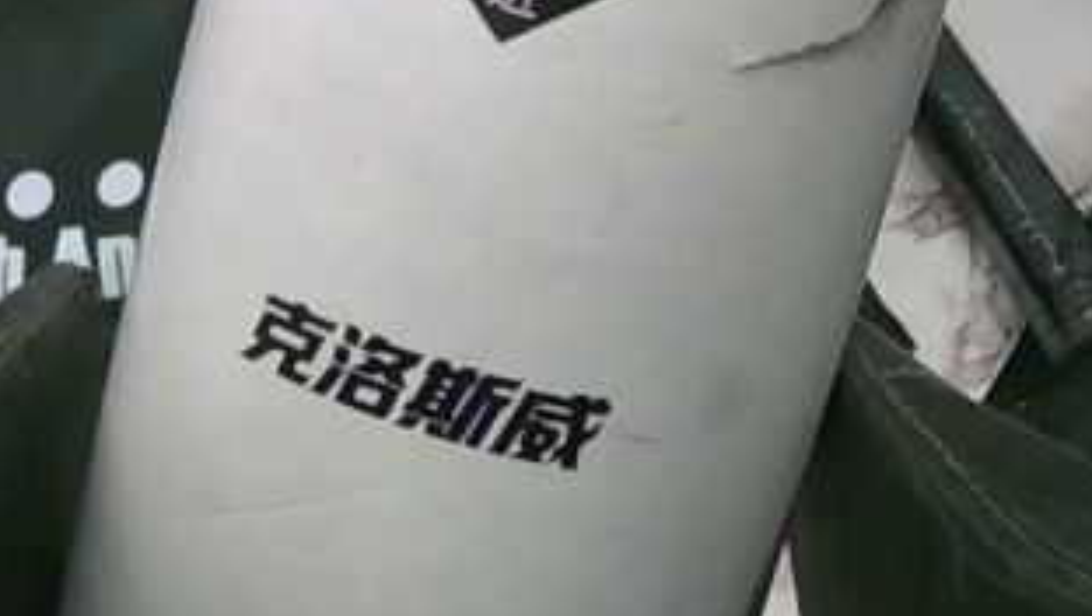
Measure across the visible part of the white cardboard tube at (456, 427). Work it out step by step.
Physical size ≈ 5.3 cm
Endpoints: (116, 348), (784, 504)
Apparent size = √((784 − 116)² + (504 − 348)²) = 686 px
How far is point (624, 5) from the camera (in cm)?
8.8
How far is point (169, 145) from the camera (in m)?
0.106
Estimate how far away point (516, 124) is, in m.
0.089
